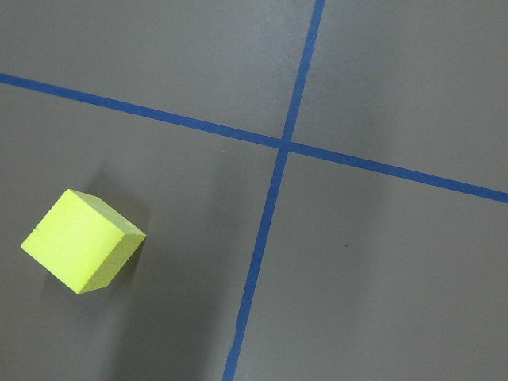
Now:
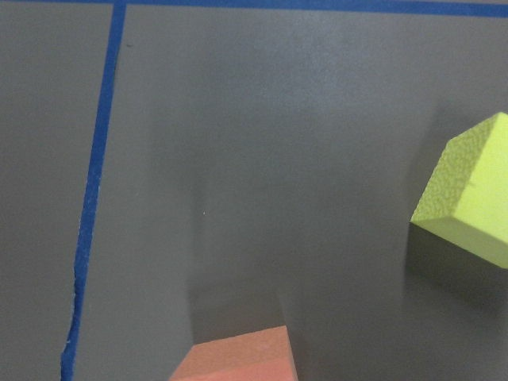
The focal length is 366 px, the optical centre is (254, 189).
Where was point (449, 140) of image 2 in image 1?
[100, 198]
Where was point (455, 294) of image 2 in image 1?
[79, 300]
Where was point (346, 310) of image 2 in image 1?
[6, 299]
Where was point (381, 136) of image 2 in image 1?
[61, 186]
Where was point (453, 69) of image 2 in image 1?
[121, 150]
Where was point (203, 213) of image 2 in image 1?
out of view
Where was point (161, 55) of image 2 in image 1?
out of view
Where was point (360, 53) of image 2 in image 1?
[64, 127]
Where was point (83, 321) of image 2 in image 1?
out of view
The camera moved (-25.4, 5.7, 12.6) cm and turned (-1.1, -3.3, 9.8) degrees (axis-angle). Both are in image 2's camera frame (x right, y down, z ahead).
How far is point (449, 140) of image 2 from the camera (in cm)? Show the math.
In image 1: (100, 198)
Lens distortion: small
With the camera's turn undone = (100, 198) rotated by (1.1, 3.3, -9.8) degrees = (127, 215)
Disparity in x = 127 - 449 = -322 px
Pixels from centre = 127 - 254 = -127 px
Depth = (focal length * move right - pixels from centre * move ahead) / disparity = (366 * (-25.4) - (-127) * 12.6) / (-322) = (-9296.4 - (-1600.2)) / (-322) = -7696.2 / (-322) = 23.9 cm
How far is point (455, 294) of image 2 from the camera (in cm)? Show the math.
In image 1: (79, 300)
Lens distortion: small
With the camera's turn undone = (79, 300) rotated by (1.1, 3.3, -9.8) degrees = (125, 315)
Disparity in x = 125 - 455 = -330 px
Pixels from centre = 125 - 254 = -129 px
Depth = (focal length * move right - pixels from centre * move ahead) / disparity = (366 * (-25.4) - (-129) * 12.6) / (-330) = (-9296.4 - (-1625.4)) / (-330) = -7671 / (-330) = 23.2 cm
